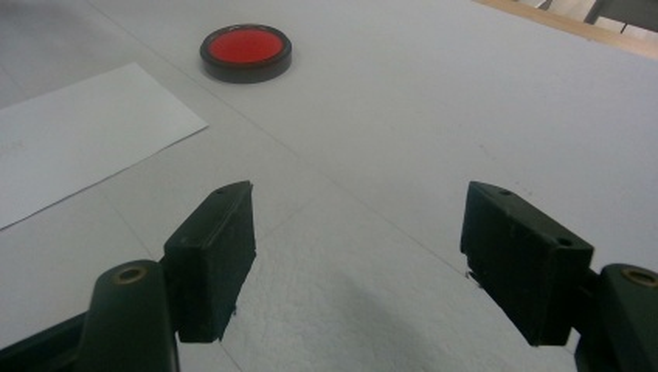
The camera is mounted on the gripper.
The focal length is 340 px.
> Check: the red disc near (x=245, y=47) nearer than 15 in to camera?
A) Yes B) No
A
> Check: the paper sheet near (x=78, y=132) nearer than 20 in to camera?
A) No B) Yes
B
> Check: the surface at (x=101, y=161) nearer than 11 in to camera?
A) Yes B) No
A
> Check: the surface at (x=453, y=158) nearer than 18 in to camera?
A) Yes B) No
A
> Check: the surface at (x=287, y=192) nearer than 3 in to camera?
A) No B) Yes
A
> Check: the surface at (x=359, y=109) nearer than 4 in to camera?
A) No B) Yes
A
